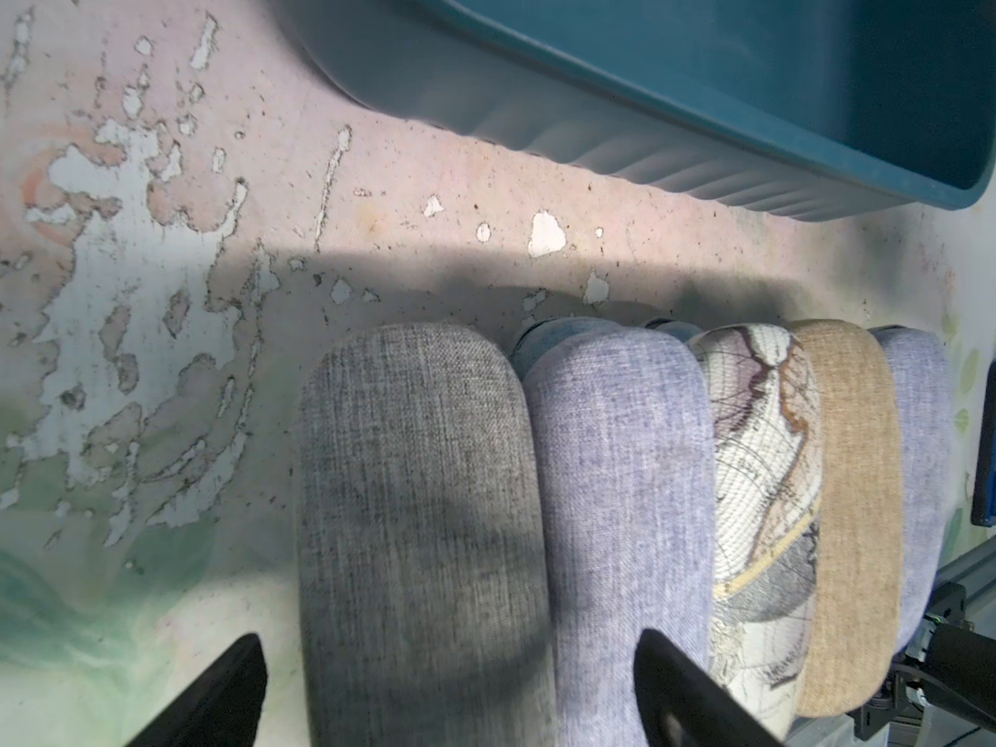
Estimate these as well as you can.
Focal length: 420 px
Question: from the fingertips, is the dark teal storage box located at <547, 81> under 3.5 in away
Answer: Nope

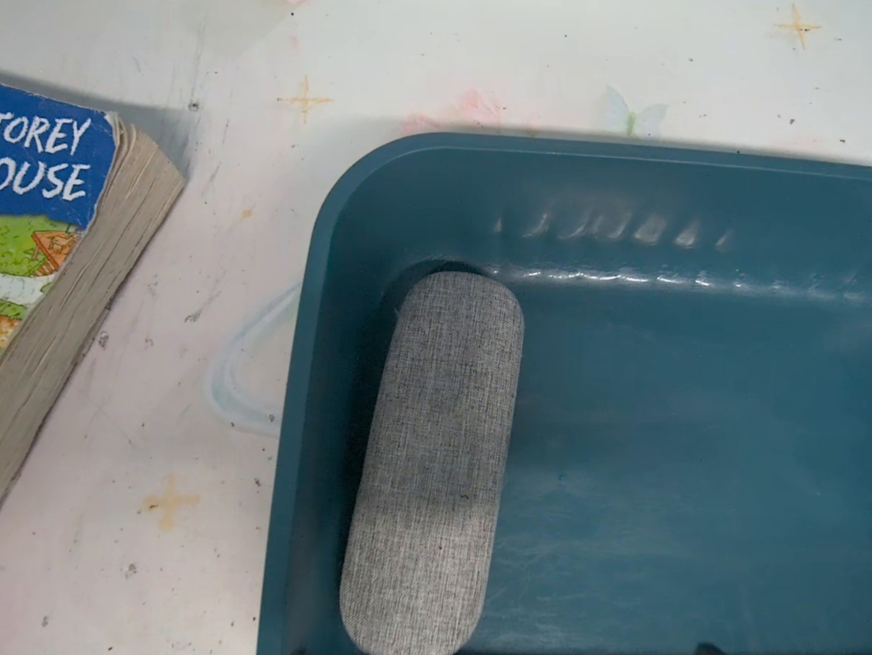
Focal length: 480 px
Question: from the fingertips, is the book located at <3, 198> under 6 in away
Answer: Nope

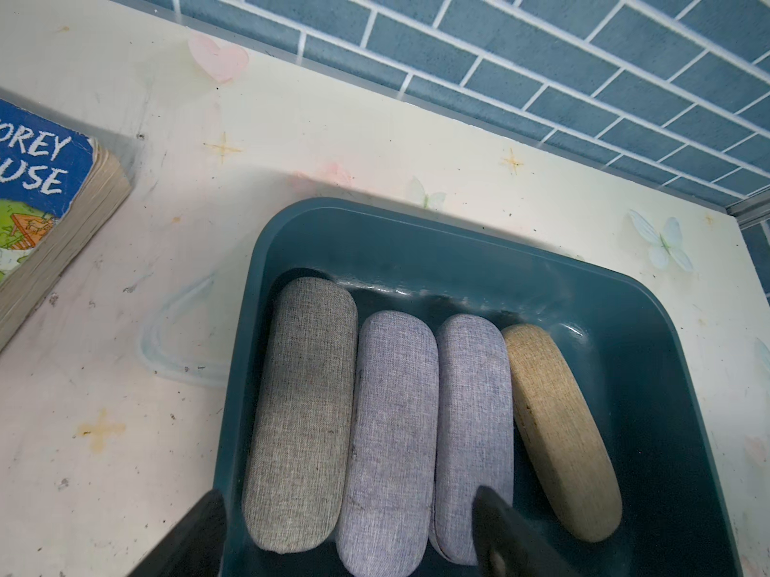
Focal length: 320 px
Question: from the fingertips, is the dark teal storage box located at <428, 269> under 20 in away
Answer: Yep

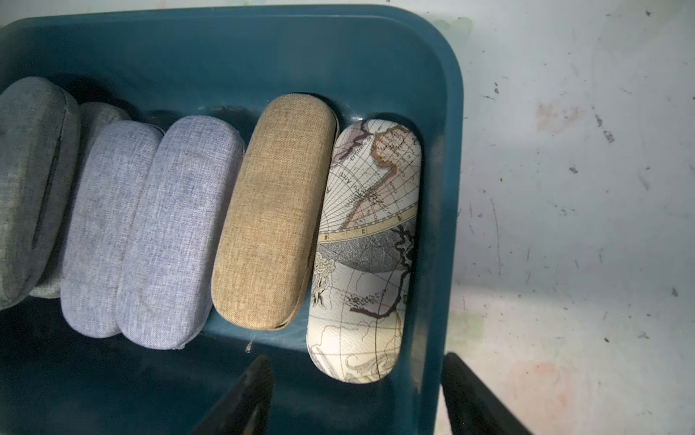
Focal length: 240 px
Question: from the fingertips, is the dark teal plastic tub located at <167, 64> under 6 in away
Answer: Nope

